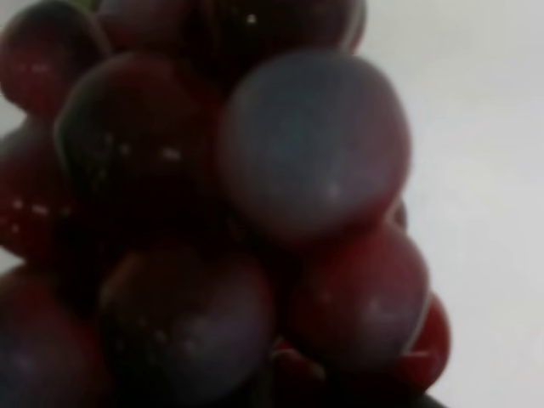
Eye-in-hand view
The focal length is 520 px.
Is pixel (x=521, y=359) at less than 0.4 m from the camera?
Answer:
yes
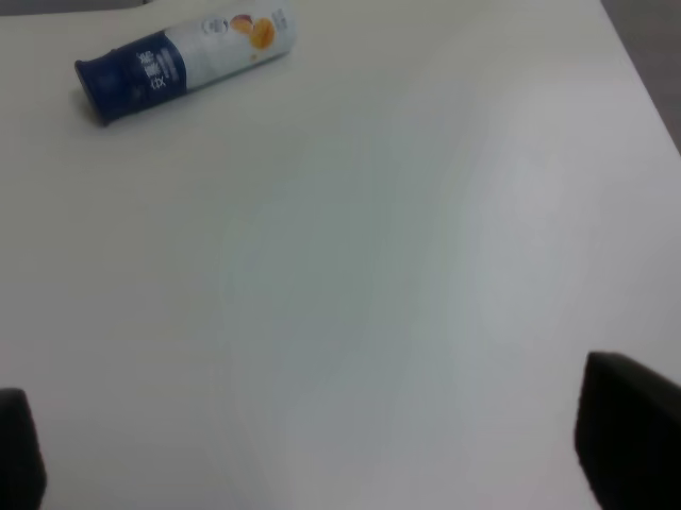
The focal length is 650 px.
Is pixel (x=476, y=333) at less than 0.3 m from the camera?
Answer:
no
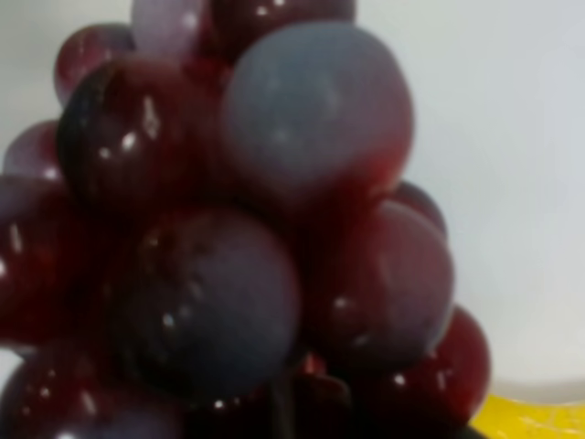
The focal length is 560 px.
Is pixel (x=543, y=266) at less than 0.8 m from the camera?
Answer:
yes
